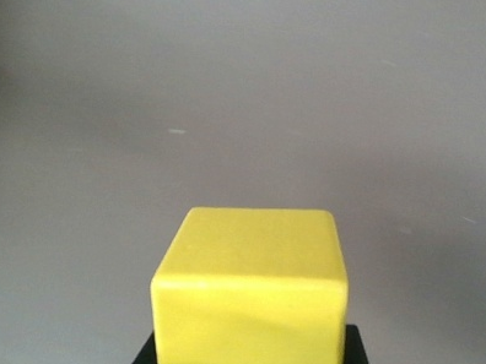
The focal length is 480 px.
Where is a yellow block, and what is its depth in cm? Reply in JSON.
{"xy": [252, 283], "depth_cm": 12.4}
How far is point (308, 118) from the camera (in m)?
0.397
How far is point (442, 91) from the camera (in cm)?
37.5
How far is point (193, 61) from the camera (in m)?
0.398
